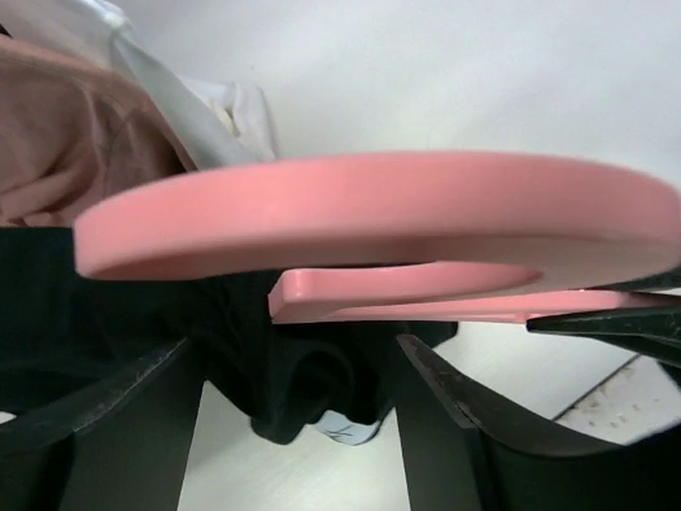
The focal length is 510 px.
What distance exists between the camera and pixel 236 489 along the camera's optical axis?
1.526 ft

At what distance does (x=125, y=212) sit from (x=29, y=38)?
0.284 metres

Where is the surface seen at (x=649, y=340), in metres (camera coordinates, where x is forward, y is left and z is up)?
(0.208, -0.124, -0.034)

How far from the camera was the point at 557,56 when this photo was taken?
0.578 m

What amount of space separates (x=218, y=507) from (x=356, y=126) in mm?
410

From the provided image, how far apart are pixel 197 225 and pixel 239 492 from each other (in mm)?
469

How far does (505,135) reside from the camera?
1.821 feet

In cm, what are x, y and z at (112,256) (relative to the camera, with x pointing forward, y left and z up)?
(7.2, 3.3, 0.0)

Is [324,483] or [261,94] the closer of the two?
[324,483]

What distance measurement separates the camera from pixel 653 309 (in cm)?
18.4

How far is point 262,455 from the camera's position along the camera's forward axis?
0.473 metres

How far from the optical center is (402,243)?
0.210 ft

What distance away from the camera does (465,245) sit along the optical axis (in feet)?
0.216

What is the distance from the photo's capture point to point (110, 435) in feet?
0.270

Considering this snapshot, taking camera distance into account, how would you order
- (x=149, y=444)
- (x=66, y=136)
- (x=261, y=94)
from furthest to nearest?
(x=261, y=94), (x=66, y=136), (x=149, y=444)

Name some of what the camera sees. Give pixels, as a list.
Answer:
- t-shirt (34,304)

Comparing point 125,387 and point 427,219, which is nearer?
point 427,219

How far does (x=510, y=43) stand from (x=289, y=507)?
0.540m
